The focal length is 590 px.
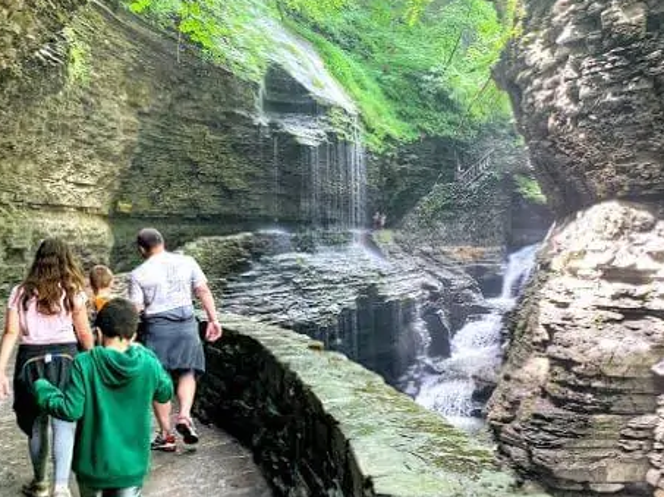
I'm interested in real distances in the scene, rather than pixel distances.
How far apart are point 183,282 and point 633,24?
9.68m

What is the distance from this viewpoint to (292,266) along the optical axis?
14879mm

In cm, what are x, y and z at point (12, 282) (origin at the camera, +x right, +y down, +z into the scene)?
(-446, 45, 844)

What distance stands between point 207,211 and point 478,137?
1343cm

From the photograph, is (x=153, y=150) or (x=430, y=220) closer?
(x=153, y=150)

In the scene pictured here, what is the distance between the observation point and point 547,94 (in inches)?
507

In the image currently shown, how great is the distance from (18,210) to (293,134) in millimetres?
7458

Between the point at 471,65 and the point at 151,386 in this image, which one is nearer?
the point at 151,386

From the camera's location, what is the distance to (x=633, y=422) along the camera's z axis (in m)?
9.52

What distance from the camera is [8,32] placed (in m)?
3.55

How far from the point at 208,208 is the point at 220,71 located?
3.28m

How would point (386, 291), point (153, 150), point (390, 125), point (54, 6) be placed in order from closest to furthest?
point (54, 6) → point (153, 150) → point (386, 291) → point (390, 125)

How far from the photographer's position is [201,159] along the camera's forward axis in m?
13.8

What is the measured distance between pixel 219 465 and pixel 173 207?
30.5 ft

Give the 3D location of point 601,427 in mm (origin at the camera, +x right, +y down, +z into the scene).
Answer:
(4342, 2848, 9695)

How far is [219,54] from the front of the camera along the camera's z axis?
1343 cm

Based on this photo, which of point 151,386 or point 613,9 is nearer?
point 151,386

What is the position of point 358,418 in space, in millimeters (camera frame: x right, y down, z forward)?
(151, 945, 3420)

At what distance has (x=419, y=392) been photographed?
15.6m

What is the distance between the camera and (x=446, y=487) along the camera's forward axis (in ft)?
8.55

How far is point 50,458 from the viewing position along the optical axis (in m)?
4.76

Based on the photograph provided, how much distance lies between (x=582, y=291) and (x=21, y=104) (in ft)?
32.9

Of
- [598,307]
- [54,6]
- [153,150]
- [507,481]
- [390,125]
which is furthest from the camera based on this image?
[390,125]
